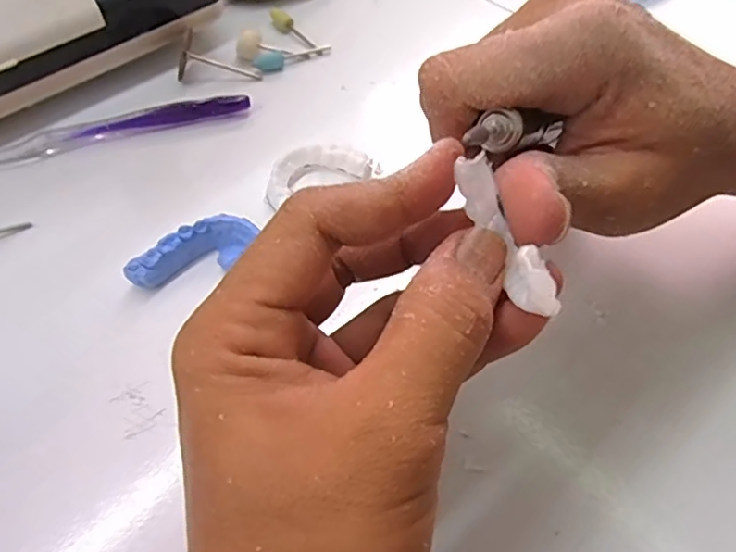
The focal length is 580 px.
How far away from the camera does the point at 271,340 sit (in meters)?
0.151

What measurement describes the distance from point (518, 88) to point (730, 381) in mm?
165

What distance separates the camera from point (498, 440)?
230mm

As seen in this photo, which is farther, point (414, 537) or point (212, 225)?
point (212, 225)

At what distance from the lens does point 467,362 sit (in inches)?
5.61

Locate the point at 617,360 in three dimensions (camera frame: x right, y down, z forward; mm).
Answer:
(105, 36, 251)

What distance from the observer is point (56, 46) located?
293 millimetres

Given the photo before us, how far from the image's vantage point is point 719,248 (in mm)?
279

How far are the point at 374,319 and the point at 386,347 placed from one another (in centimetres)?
5.0

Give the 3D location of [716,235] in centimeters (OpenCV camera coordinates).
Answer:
(16.5, -1.9, 28.2)

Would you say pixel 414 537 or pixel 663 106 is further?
pixel 663 106

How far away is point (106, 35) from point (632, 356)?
1.010 feet

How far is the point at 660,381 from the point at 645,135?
4.49 inches

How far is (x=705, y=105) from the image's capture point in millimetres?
186

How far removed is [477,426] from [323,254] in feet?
0.368

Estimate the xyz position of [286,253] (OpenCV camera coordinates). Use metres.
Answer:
(-0.022, -0.006, 0.153)

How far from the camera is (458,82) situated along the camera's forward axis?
0.177 metres

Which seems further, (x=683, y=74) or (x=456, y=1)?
(x=456, y=1)

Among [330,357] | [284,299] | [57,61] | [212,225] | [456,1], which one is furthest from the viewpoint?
[456,1]

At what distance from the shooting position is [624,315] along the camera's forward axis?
262 mm

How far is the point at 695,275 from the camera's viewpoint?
27.4 centimetres

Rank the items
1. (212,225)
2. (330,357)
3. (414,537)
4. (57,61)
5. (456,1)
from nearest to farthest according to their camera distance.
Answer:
(414,537), (330,357), (212,225), (57,61), (456,1)

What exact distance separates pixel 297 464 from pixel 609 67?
0.144 metres
